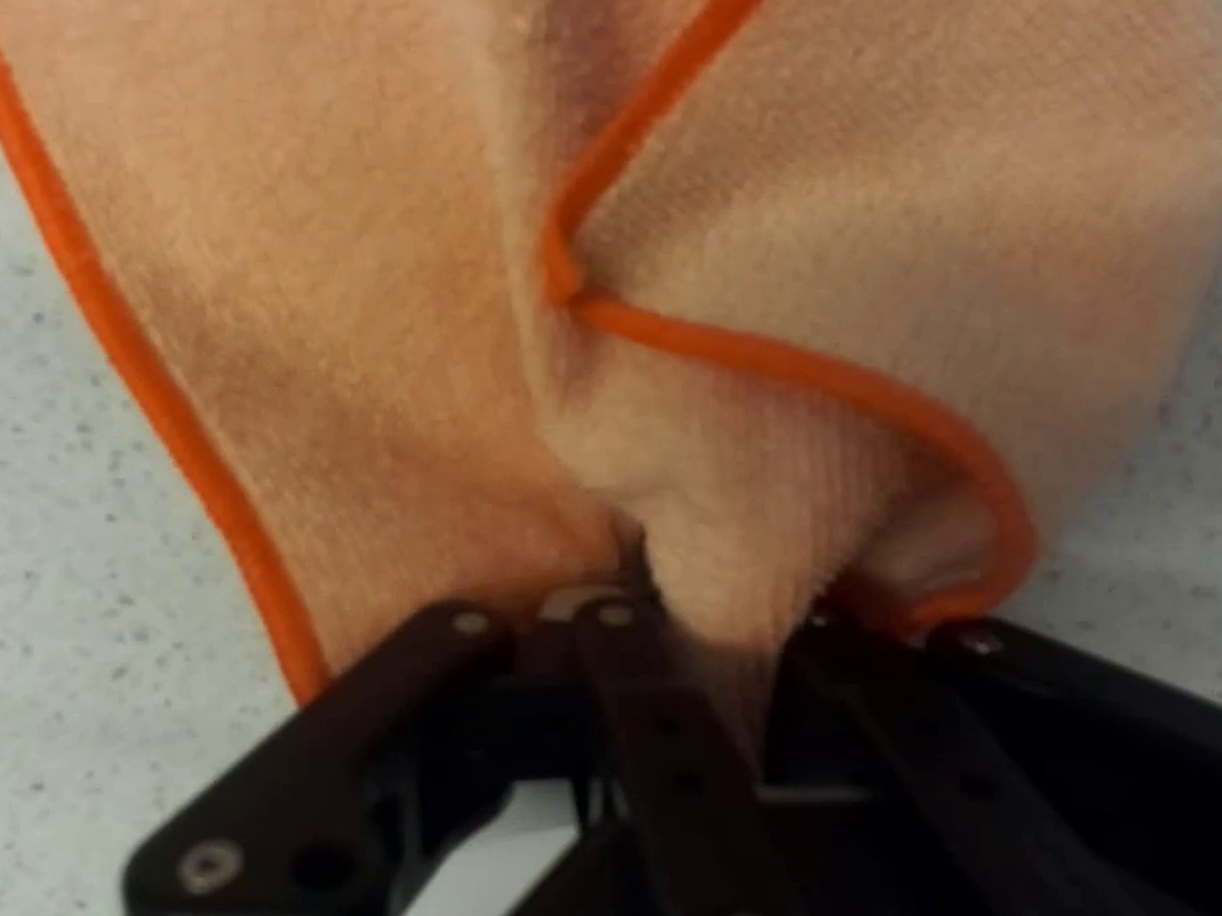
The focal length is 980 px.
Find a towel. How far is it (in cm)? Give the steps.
Position in the image: (357, 237)
Edge pixels: (113, 364), (1174, 364)
Size in pixels = 1174 - 113 = 1061 px
Physical size ≈ 16.3 cm
Depth = focal length · physical size / size in pixels = 980 · 16.3 / 1061 = 15.1 cm
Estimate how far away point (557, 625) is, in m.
0.125
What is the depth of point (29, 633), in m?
0.186
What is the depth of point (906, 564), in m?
0.139
